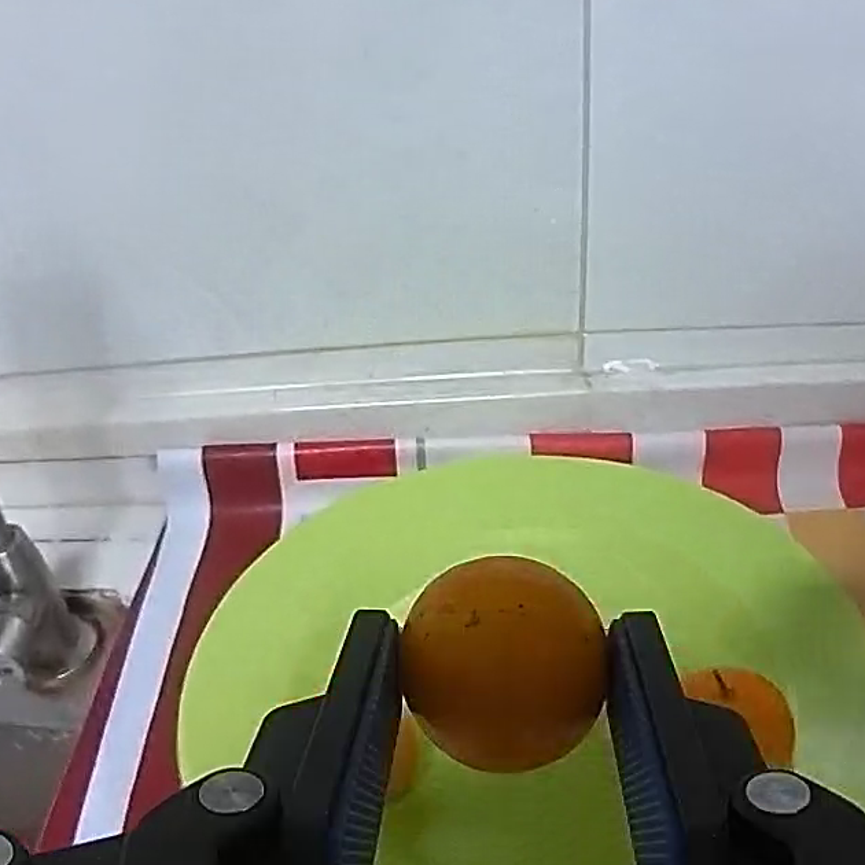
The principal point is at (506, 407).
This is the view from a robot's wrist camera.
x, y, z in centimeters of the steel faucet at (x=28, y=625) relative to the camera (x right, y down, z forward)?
(-16.8, 7.3, 26.0)
